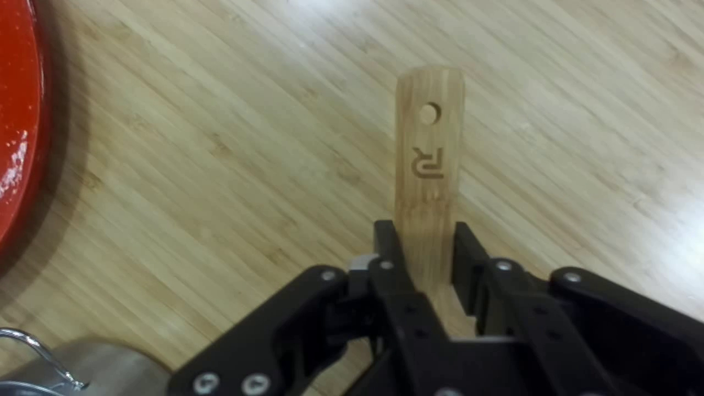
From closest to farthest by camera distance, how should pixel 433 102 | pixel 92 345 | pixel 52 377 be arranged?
1. pixel 433 102
2. pixel 52 377
3. pixel 92 345

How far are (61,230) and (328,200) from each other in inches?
5.58

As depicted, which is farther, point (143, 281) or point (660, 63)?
point (143, 281)

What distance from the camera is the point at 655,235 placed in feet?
0.602

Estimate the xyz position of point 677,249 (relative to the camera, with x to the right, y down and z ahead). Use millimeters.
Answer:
(147, 23, 183)

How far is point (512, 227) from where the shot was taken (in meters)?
0.189

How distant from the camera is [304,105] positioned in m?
0.194

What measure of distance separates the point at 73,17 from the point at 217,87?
0.080 m

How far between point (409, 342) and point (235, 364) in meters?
0.037

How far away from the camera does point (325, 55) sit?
0.191 m

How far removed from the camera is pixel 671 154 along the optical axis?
0.181 m

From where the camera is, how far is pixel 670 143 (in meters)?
0.180

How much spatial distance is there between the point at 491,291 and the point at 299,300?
0.056 meters

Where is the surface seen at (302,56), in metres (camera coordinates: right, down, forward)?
(-0.024, -0.069, 0.192)

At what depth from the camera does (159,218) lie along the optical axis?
205 millimetres

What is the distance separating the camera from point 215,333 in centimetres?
20.7

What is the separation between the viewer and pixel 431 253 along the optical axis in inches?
6.10

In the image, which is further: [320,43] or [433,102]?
[320,43]

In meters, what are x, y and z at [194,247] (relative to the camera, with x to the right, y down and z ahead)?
(-0.080, 0.024, 0.205)

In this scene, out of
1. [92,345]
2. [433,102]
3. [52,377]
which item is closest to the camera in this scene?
[433,102]

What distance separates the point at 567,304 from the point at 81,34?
0.241 metres

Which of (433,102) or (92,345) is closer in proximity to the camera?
(433,102)

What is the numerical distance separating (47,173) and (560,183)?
25.4cm
